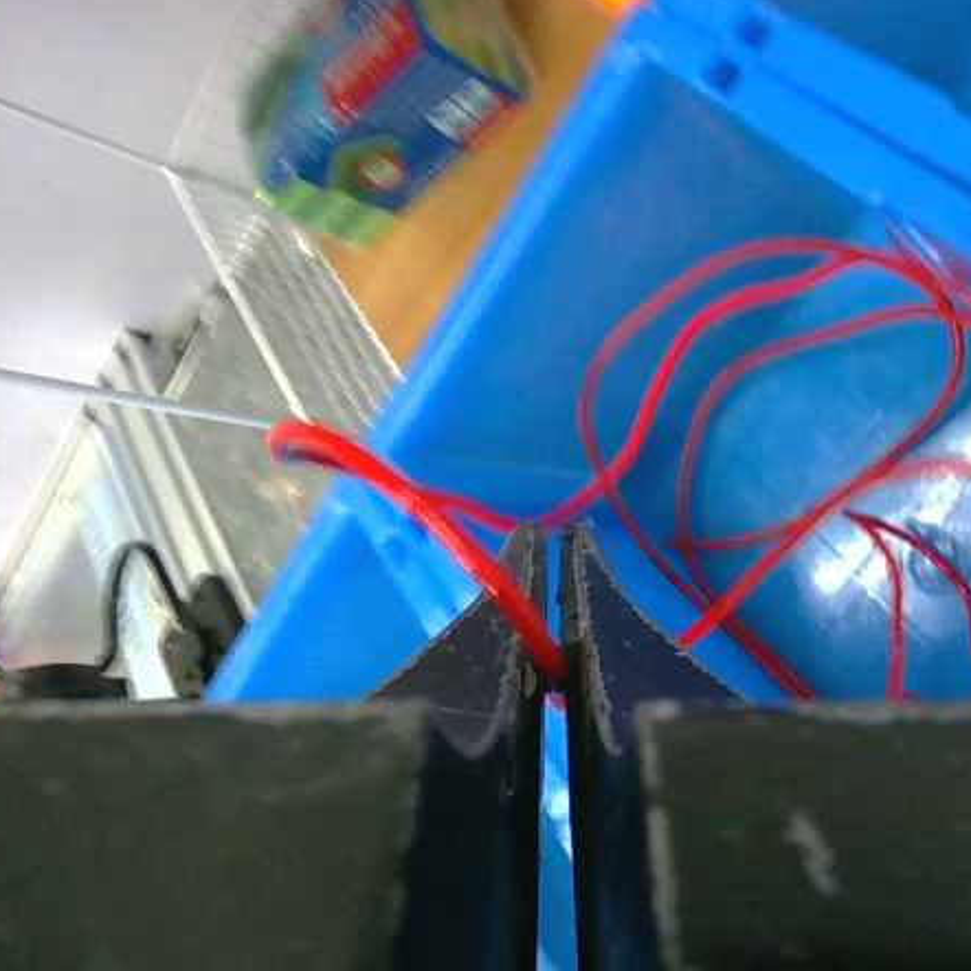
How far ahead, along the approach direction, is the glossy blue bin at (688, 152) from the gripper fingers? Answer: 13 centimeters
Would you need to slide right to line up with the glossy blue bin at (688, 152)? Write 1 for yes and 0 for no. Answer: 1
